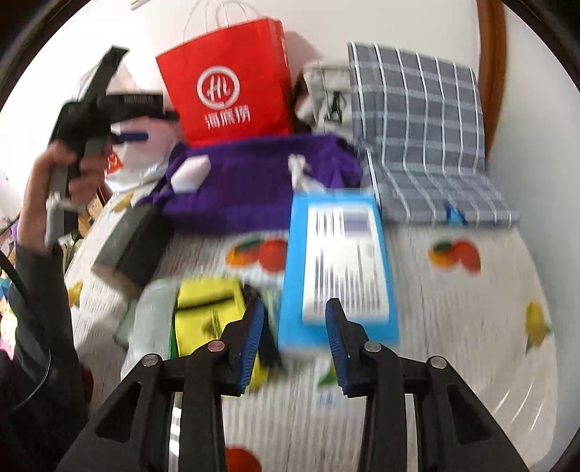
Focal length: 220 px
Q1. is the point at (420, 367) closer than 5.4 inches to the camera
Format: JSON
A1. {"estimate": true}

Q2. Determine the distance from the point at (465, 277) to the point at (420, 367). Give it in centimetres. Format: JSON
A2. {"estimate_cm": 20.8}

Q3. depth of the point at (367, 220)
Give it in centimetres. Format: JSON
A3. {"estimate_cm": 20.0}

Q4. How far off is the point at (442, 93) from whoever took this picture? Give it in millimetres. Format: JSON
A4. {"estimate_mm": 248}

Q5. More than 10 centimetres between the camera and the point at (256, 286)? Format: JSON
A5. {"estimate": true}

